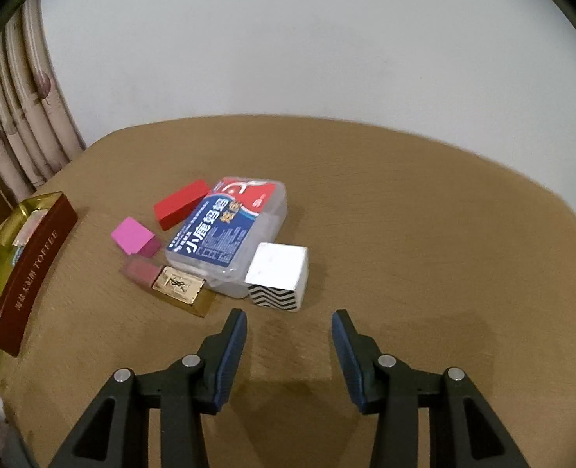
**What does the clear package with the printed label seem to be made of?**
It seems to be made of transparent plastic.

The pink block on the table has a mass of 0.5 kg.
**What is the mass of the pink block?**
The pink block has a mass of 0.5 kg.

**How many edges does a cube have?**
A cube has 12 edges.

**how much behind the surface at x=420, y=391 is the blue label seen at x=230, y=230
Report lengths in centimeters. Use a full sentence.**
Along the depth axis, the blue label seen at x=230, y=230 lies beyond the surface at x=420, y=391 by 10.2 cm.

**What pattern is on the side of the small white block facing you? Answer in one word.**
Zigzag

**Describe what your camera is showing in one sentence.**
Several small objects, including a clear package with a red and blue label, a white block with a striped side, and a few red, pink and brown items, sit close together on a brown tabletop, with black gripper fingers in the foreground.

